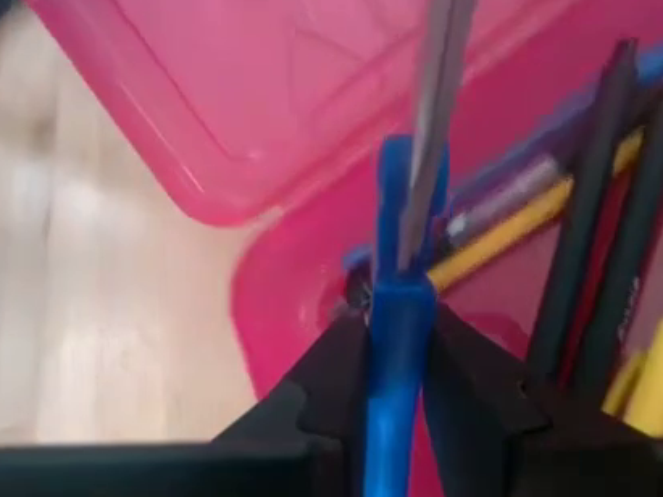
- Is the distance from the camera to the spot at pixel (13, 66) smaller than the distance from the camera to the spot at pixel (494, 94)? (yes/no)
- No
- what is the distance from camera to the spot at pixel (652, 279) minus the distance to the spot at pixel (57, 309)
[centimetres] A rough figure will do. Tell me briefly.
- Depth difference is -15 cm.
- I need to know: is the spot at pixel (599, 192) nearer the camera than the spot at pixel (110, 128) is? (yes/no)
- Yes
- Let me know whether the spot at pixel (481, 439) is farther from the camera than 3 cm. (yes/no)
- Yes
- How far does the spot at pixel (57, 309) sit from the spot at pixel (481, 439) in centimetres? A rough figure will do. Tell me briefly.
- Looks like 29 cm.
